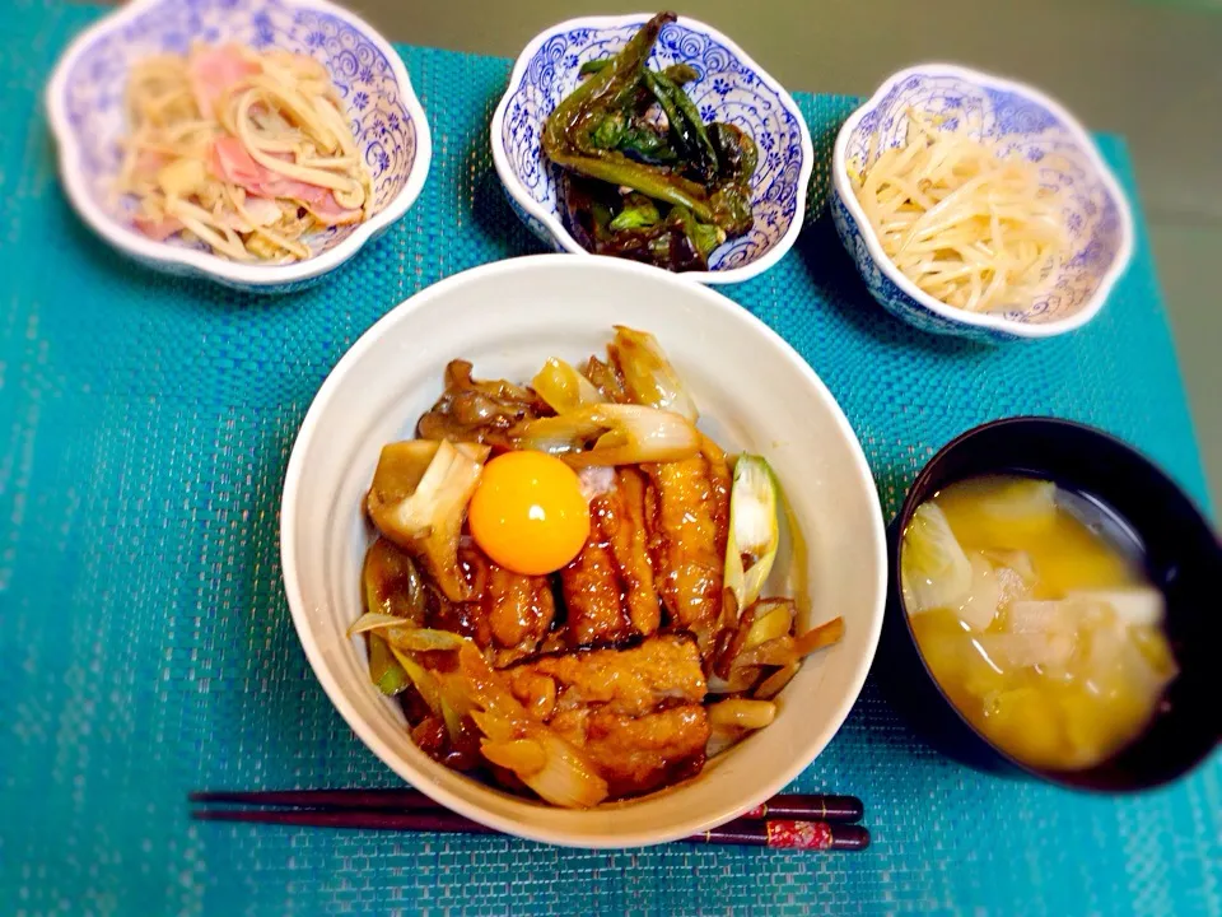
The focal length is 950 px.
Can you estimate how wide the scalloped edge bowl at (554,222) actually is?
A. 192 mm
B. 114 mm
B
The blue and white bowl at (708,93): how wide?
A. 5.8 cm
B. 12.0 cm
B
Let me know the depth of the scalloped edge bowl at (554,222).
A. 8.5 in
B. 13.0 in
B
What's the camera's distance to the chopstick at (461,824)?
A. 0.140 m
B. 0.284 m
B
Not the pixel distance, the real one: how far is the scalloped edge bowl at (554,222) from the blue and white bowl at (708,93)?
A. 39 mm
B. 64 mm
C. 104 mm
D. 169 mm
C
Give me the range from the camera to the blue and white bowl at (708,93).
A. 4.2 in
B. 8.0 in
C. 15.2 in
C
